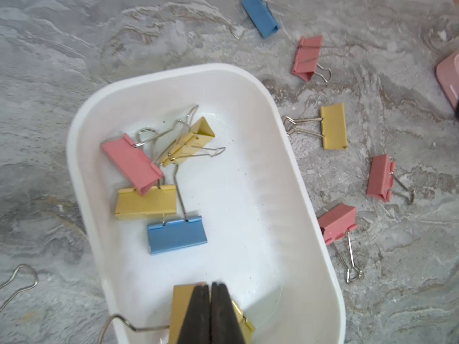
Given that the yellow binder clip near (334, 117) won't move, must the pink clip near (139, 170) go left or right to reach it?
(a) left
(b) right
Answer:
(b)
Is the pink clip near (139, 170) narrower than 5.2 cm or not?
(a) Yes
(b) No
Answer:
(a)
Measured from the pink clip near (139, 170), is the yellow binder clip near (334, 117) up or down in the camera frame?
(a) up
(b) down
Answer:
(a)
